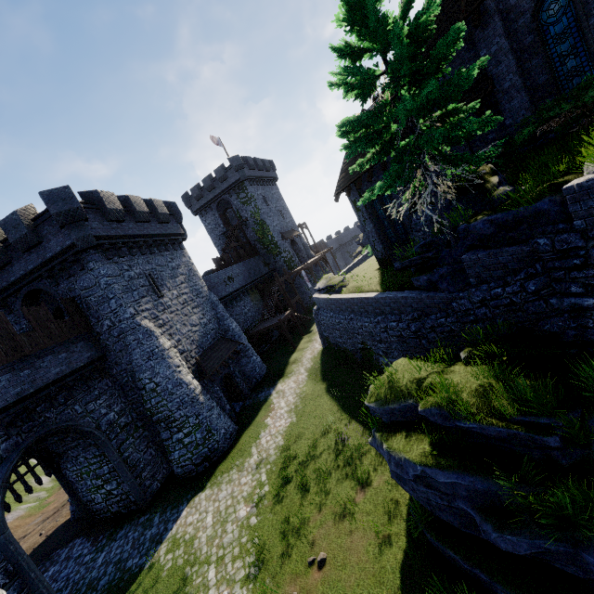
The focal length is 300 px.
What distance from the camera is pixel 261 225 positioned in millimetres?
41688

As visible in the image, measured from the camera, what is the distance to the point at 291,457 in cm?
1410

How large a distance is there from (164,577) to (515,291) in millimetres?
15576

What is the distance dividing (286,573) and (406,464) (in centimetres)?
565

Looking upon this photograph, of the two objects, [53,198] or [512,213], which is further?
[53,198]

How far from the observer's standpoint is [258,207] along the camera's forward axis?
135 feet

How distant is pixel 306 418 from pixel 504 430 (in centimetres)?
1209

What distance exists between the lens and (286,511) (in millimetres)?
11398

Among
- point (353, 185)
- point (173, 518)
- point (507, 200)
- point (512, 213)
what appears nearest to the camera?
point (512, 213)

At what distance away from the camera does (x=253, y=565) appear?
9.49 meters

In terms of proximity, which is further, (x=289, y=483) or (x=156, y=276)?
(x=156, y=276)

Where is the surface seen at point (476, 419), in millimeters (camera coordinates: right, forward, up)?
(4023, 6652, -2734)

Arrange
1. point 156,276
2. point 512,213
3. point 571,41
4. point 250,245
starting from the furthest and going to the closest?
point 250,245
point 156,276
point 571,41
point 512,213

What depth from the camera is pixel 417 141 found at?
361 inches

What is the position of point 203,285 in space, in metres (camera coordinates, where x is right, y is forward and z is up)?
(-8.06, 25.67, 1.00)

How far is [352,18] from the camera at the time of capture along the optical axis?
8.70m

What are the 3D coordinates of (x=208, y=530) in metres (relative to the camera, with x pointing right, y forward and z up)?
(-3.71, 12.44, -9.78)

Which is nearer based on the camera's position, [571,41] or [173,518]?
[571,41]

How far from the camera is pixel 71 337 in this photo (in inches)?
626

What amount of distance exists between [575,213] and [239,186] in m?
39.7

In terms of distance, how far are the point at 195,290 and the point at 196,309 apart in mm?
1939

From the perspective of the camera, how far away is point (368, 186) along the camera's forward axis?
18156mm

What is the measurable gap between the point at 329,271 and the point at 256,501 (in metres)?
41.2
